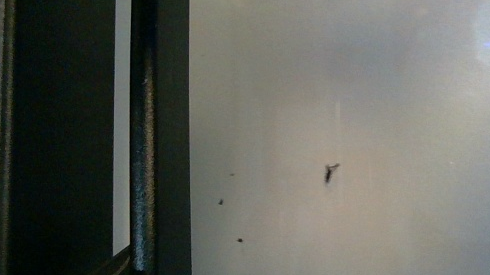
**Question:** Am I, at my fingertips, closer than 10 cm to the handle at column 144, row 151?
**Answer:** yes

